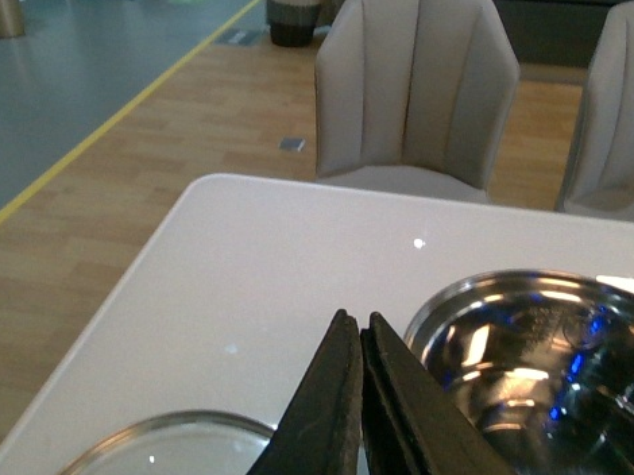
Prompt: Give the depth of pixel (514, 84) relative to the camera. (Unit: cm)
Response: Roughly 122.9 cm.

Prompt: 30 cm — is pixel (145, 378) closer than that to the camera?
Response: nope

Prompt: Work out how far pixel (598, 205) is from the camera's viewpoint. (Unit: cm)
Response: Depth: 134.9 cm.

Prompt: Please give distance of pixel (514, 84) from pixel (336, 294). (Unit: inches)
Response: approx 33.8 in

